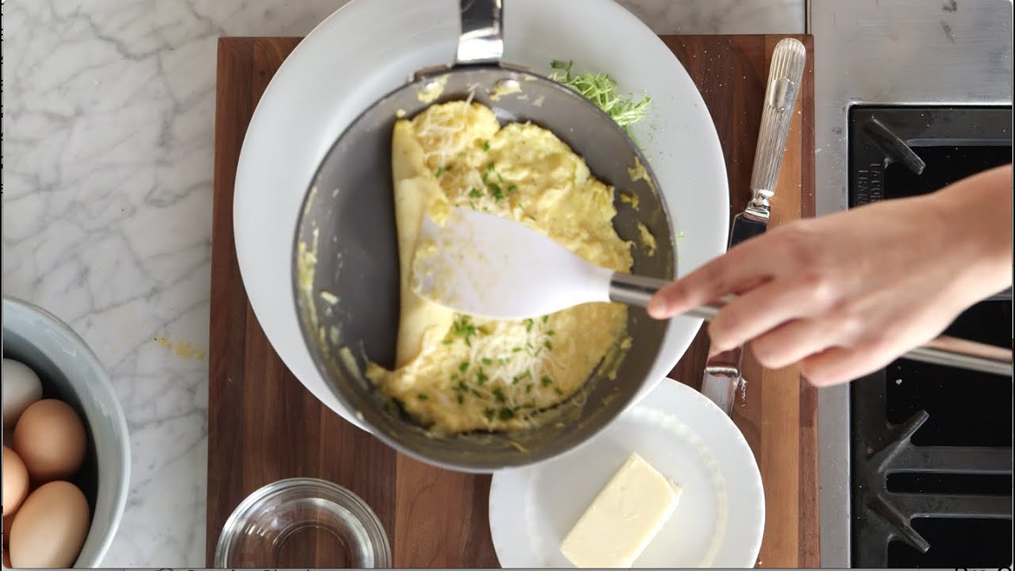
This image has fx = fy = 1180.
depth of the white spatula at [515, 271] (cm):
68
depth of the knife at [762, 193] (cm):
76
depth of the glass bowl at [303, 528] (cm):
76
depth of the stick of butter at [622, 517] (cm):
74
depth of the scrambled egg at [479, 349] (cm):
71
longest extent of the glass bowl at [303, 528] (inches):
4
